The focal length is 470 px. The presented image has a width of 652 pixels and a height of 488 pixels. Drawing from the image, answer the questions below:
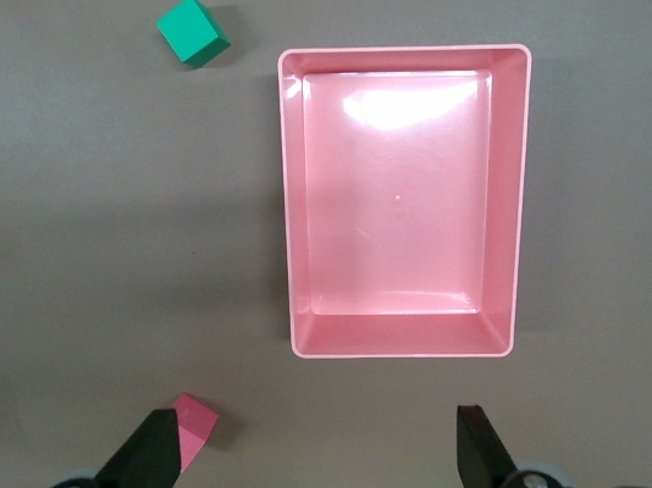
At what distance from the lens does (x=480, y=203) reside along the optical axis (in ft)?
1.854

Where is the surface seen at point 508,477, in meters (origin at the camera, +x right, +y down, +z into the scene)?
(0.043, 0.056, 0.110)

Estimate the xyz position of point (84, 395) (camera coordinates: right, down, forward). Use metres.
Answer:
(-0.338, 0.213, 0.677)

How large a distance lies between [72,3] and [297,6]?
10.19 inches

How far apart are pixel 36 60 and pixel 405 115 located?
441 mm

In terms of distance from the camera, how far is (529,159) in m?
0.548

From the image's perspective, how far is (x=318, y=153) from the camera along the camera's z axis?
568 mm

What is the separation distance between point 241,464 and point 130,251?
340 millimetres

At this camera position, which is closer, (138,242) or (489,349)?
(489,349)

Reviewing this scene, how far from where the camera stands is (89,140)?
58.7cm

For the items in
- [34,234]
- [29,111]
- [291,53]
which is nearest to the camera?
[291,53]

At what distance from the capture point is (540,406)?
62.6cm

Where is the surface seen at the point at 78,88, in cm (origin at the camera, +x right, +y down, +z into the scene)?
(-29.4, -18.6, 57.3)

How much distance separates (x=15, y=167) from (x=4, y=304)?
188mm

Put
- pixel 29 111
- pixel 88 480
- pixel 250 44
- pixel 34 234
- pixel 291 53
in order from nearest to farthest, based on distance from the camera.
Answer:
pixel 88 480, pixel 291 53, pixel 250 44, pixel 29 111, pixel 34 234

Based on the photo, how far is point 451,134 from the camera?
54.9cm

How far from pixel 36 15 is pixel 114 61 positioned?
0.327 ft

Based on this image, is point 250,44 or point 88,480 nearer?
point 88,480

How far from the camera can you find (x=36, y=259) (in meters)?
0.631

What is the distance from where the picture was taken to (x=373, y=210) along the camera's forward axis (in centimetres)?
57.9

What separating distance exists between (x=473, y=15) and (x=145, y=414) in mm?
668

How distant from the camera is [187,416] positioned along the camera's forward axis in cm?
63.2
